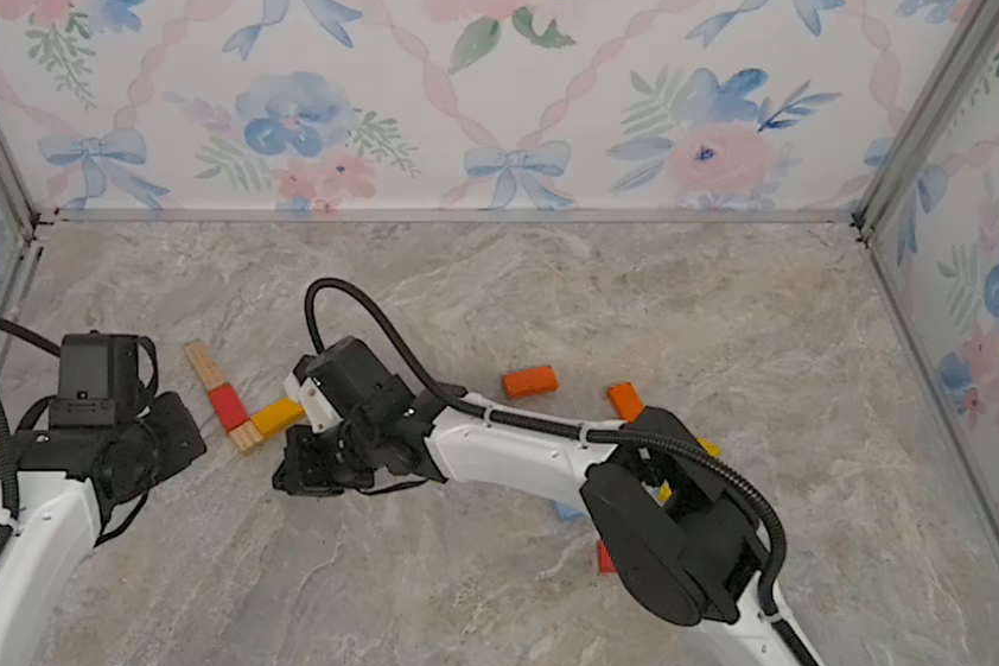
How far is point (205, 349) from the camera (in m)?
1.09
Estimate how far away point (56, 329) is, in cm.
111.6
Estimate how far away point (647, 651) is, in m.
0.87
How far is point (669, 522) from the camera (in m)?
0.60
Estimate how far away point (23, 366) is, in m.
1.08
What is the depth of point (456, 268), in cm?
118.2
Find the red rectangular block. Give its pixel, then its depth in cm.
(228, 407), 103.5 cm
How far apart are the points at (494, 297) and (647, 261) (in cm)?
22.0
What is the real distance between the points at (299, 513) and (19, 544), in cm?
45.4
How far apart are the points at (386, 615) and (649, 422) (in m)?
0.39
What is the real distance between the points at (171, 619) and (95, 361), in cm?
34.8
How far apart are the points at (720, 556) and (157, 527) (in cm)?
59.2
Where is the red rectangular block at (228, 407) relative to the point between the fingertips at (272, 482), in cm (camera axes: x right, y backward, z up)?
-6.1, -6.8, 7.4
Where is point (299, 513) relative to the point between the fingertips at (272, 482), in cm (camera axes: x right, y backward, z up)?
3.1, 1.1, -3.1
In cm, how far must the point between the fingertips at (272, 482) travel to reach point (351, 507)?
9.1
